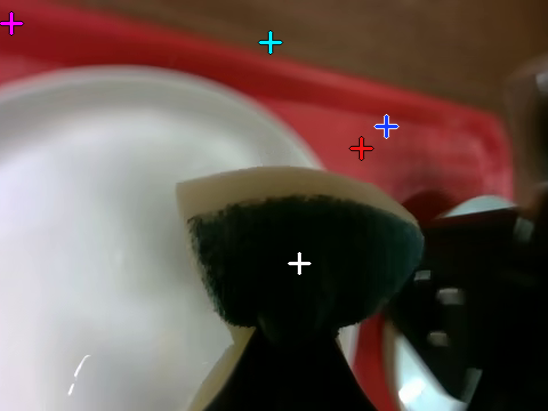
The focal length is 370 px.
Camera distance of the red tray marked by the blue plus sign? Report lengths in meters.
The red tray marked by the blue plus sign has a depth from the camera of 0.233 metres.
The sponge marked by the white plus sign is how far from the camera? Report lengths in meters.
From the lens, the sponge marked by the white plus sign is about 0.075 metres away.
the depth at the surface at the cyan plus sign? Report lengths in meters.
From where the picture was taken, the surface at the cyan plus sign is about 0.185 metres away.
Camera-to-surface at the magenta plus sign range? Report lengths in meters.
By my estimate, the surface at the magenta plus sign is 0.115 metres from the camera.
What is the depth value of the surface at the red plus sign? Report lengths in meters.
The surface at the red plus sign appears at a camera distance of 0.220 metres.
